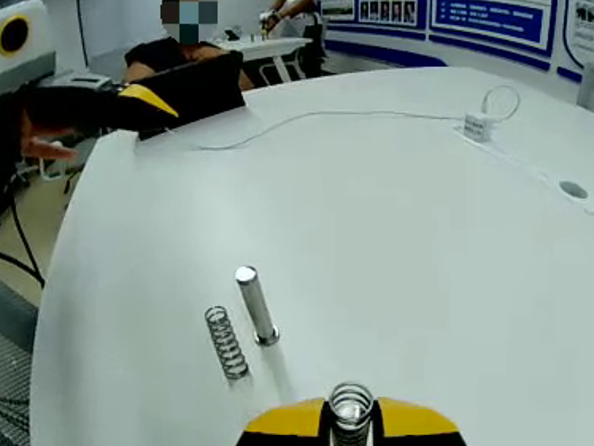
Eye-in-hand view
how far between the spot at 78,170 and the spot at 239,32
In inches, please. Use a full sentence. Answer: The direct distance between the spot at 78,170 and the spot at 239,32 works out to 90.5 in.
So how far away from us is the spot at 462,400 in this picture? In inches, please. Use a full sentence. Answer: The spot at 462,400 is at a depth of 5.9 in.
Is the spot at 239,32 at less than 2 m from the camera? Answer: no
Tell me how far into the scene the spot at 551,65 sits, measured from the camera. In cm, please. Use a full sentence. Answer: The spot at 551,65 lies at roughly 150.1 cm from the camera.
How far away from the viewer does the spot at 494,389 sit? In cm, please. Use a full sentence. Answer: The distance from the camera to the spot at 494,389 is 15.0 cm.
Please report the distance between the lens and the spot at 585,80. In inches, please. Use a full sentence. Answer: The depth of the spot at 585,80 is 24.5 in.
